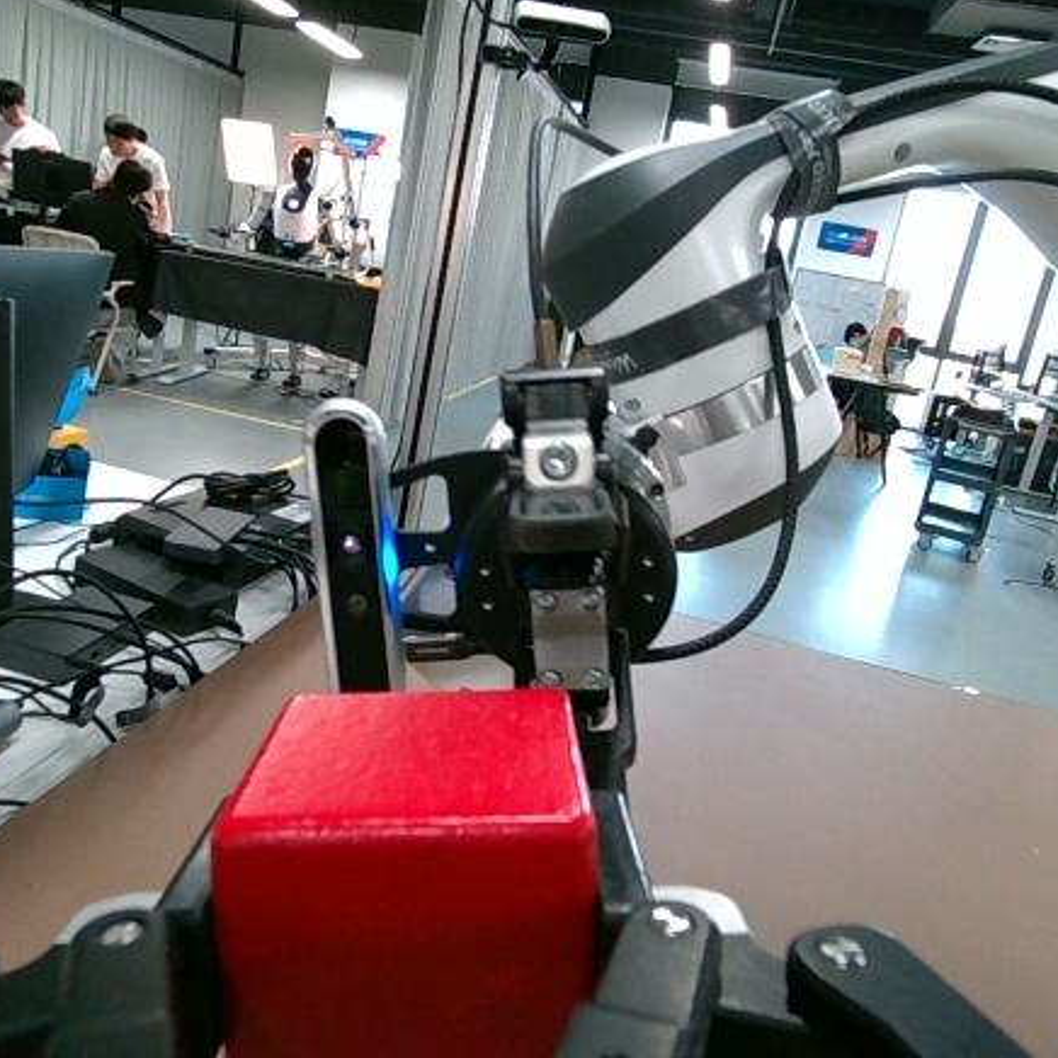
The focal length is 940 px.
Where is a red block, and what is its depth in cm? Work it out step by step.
Pixel: (408, 874)
Endpoints: (215, 881), (596, 871)
Apparent size = sqrt((596 - 215)**2 + (881 - 871)**2) = 381 px
Actual size ~ 4.9 cm
Distance = focal length * actual size / apparent size = 940 * 4.9 / 381 = 12.1 cm
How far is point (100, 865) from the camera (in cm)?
65.5
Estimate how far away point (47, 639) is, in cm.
91.1
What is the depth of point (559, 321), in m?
0.462
